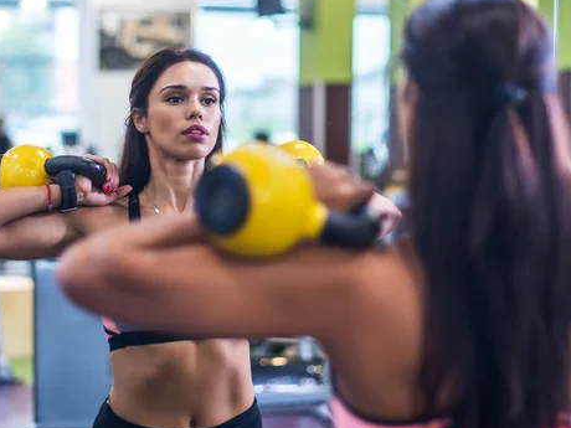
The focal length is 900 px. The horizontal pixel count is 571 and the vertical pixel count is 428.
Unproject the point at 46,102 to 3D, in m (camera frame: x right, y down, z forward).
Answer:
(-2.98, -1.39, 11.11)

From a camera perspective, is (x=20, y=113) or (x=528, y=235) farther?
(x=20, y=113)

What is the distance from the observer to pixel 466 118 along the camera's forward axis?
1048 millimetres

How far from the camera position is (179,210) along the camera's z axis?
7.02ft

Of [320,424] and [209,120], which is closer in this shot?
[209,120]

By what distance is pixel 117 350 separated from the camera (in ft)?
6.39

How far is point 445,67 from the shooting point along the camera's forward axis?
1.05m

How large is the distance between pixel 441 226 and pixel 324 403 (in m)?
3.71

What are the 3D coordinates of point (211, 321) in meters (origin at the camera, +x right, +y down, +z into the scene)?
(-0.08, 0.12, 1.00)

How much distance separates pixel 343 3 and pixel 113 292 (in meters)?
9.48

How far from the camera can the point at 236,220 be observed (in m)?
0.97

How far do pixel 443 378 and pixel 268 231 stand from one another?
0.91 feet

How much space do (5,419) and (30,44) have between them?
23.4 ft

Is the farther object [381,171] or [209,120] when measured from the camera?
[381,171]

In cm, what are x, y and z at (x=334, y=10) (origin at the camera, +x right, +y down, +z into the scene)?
(55, -229, 1010)

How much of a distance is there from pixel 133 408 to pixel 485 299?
1087mm

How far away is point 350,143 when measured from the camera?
10.1 m

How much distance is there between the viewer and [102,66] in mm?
10915

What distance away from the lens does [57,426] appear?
3.64 meters

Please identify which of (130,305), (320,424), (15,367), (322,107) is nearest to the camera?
(130,305)

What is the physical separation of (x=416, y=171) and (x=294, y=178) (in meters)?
0.17

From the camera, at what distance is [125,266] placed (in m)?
0.99

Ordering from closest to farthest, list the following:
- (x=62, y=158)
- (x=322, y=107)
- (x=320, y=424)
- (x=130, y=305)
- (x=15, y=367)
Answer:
1. (x=130, y=305)
2. (x=62, y=158)
3. (x=320, y=424)
4. (x=15, y=367)
5. (x=322, y=107)
